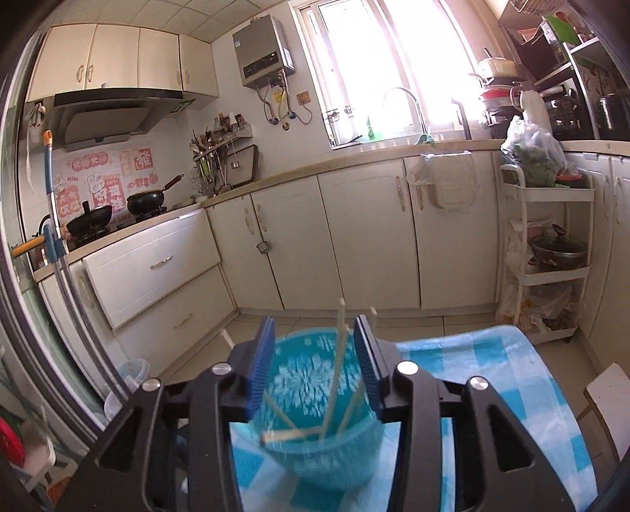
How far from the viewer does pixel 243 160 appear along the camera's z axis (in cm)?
156.3

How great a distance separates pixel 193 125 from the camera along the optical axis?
156.9 centimetres

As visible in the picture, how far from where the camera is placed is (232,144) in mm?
1546

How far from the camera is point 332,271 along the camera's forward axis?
1.132m

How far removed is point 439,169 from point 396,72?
0.989 meters

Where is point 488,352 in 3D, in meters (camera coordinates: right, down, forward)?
(0.271, 0.138, 0.289)

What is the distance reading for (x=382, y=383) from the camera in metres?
0.071

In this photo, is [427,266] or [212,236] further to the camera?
[212,236]

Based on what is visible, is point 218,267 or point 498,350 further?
point 218,267

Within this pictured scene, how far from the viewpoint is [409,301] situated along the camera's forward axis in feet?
3.402

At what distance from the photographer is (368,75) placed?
1157mm

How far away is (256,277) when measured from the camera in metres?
1.327

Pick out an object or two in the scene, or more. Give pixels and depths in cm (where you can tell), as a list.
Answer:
- basket [315, 460]: 11.9 cm
- white rolling cart [547, 251]

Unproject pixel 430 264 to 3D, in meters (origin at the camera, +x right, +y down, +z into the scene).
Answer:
(0.482, 0.001, 0.928)

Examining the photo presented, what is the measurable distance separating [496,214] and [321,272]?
2.725 ft

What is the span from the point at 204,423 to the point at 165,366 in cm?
126.4

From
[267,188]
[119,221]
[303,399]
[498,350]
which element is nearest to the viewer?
[303,399]

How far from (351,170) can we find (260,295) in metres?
0.864
